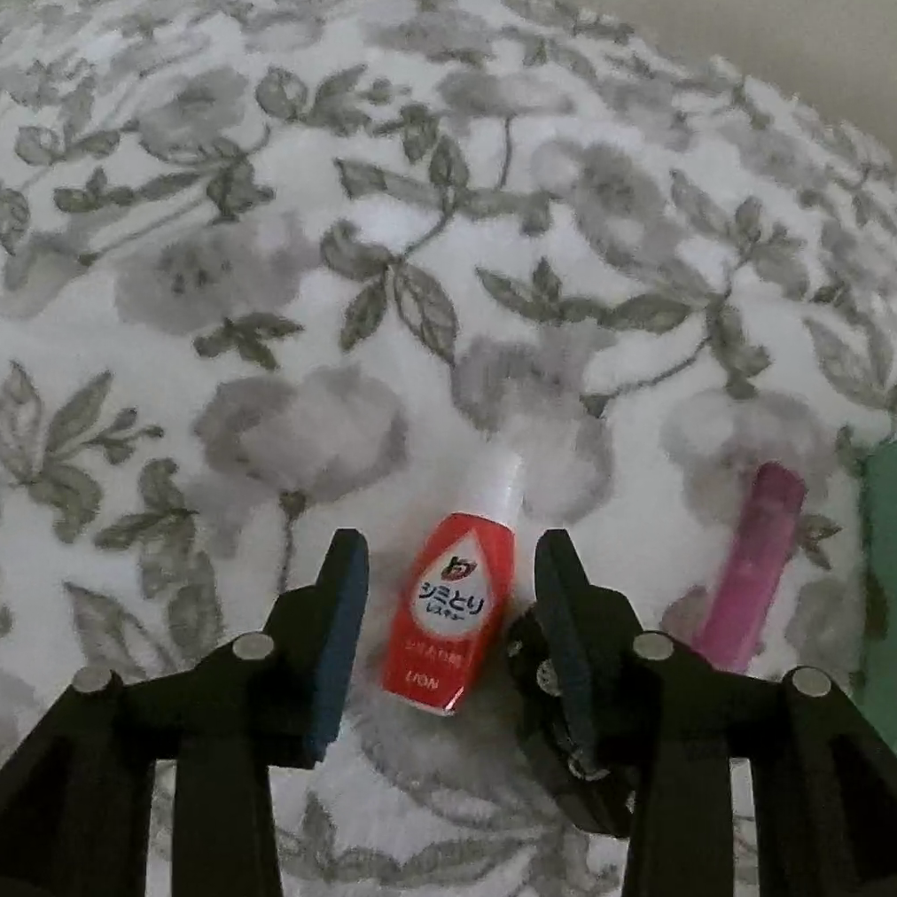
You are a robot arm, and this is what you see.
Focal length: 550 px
For a 4 cm opening, is the small red bottle @ (461, 572) narrow enough?
yes
depth of the small red bottle @ (461, 572)
Use centimeters. No need to be exact. Leave out the unit.
14
